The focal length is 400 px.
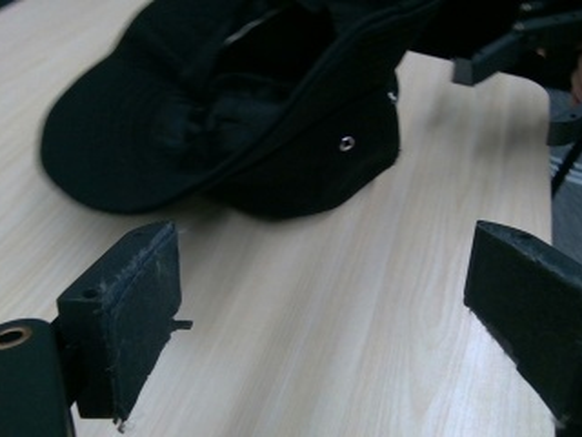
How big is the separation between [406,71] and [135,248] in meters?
0.389

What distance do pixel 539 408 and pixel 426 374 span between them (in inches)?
2.40

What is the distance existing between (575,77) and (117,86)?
0.361 m

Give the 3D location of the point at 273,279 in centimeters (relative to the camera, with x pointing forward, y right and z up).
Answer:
(25.6, -1.1, -3.9)

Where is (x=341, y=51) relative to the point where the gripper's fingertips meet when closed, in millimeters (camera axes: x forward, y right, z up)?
(34, 10, 70)

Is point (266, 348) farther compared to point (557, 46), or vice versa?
point (557, 46)

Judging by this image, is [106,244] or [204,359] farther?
[106,244]

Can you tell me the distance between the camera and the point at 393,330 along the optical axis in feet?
0.781

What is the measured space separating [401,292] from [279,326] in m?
0.081

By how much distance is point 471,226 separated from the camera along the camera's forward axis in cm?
28.8

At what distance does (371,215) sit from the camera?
291 mm

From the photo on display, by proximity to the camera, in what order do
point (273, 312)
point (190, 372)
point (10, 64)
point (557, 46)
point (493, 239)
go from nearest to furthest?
point (493, 239)
point (190, 372)
point (273, 312)
point (557, 46)
point (10, 64)

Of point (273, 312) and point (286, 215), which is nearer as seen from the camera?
point (273, 312)

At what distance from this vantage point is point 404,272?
0.863 ft

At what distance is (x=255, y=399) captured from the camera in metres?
0.212

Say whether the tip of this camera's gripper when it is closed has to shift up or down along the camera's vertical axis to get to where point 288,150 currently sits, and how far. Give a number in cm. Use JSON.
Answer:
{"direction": "up", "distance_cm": 4.5}

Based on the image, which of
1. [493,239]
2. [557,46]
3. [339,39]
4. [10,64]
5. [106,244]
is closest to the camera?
[493,239]

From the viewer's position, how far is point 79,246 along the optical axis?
0.264m

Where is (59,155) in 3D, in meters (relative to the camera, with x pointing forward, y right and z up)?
(0.234, -0.138, 0.037)

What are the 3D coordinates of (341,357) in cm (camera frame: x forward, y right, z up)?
(22.7, 2.9, -8.0)

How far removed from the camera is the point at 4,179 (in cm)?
29.7

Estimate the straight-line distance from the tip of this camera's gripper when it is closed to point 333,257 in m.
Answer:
0.157

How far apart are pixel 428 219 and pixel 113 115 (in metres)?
0.245

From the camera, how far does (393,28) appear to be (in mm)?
153

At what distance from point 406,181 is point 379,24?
182 mm

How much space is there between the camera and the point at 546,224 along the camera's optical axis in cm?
29.1

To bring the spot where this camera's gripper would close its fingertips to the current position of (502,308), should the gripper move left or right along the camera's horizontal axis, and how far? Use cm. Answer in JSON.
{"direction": "right", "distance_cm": 3.7}
